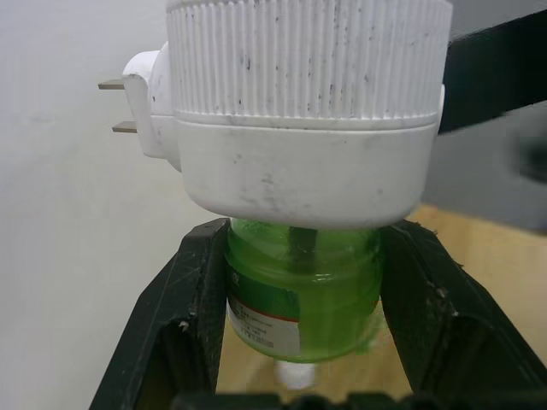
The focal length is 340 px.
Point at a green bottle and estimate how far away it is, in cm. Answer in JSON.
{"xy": [301, 295], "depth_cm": 7.3}
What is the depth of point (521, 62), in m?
0.097
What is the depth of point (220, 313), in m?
0.078
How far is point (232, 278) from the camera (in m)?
0.080
